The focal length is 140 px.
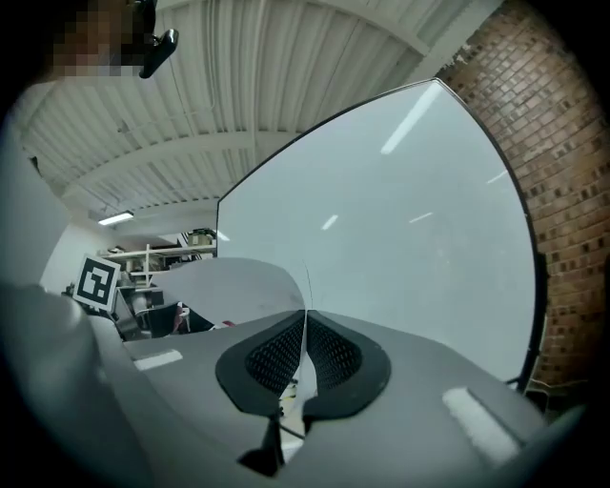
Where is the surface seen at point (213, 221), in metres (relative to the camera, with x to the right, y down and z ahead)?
(-2.103, -0.438, 2.981)

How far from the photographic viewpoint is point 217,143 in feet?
4.711

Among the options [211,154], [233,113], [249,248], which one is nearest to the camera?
[249,248]

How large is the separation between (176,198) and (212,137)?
189.5 centimetres

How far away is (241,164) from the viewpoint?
1994 mm

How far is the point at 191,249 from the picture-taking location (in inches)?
91.33

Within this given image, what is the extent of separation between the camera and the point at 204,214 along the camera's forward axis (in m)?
2.856

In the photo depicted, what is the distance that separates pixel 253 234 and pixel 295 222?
22.0 cm

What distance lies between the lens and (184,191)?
2228mm

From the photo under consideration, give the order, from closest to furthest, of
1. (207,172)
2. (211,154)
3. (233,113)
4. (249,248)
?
(249,248), (233,113), (211,154), (207,172)

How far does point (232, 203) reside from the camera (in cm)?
69.9

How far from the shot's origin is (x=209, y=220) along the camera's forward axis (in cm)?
293.7

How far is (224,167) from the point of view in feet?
6.414

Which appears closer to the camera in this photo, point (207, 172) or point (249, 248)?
point (249, 248)

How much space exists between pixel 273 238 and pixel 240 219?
24.7cm

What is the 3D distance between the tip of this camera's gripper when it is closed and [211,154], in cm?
238.8

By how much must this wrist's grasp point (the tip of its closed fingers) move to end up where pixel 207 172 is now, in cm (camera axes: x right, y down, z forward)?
(-160.3, -116.6, 186.5)

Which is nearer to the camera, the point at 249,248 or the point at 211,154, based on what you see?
the point at 249,248

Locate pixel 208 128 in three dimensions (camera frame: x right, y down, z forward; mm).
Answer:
(-1141, -1325, 1242)

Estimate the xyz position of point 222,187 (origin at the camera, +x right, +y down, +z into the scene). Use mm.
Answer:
(-1587, -1025, 2451)

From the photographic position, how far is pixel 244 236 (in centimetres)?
59.6

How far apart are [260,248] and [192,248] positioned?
268.4 cm

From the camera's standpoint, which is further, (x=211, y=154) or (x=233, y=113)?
(x=211, y=154)

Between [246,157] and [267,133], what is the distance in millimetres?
532

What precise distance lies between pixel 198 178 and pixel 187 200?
38.53 inches
